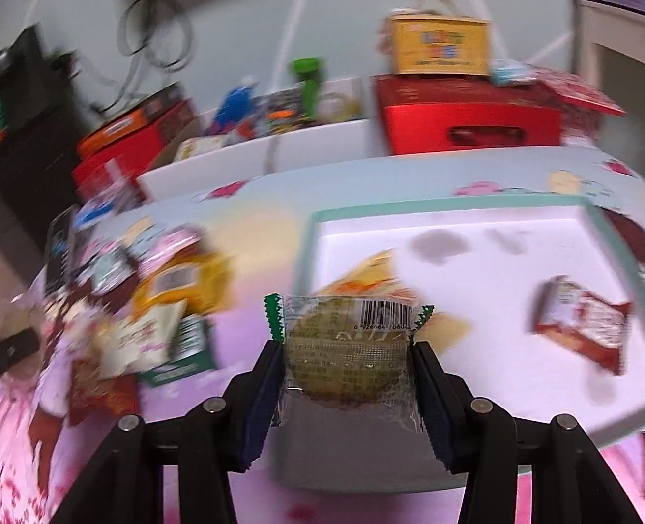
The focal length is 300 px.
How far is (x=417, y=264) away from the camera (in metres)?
0.248

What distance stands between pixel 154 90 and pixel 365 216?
739mm

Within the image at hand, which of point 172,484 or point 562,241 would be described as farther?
point 562,241

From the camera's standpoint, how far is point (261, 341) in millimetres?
231

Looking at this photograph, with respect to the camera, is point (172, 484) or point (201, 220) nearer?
point (172, 484)

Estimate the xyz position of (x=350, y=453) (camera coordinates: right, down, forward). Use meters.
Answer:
(0.015, 0.117, 0.158)

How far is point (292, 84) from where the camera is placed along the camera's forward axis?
632 mm

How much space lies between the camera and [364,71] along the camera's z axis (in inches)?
23.43

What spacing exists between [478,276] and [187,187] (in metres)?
0.462

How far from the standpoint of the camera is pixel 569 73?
1.418ft

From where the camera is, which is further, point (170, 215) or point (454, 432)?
point (170, 215)

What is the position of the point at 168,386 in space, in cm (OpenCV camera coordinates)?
(-13.0, 10.3, 21.5)

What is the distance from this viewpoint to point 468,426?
65 millimetres

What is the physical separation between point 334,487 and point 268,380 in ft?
0.367

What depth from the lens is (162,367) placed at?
0.676 feet

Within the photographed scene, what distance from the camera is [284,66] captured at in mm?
601

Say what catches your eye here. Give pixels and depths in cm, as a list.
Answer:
- small red-brown wrapped bar (585, 319): 14.5 cm
- barcode (385, 314): 12.1 cm
- yellow-orange snack bag (364, 277): 20.6 cm
- bench (507, 171): 31.7 cm

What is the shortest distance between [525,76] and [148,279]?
69.2 centimetres
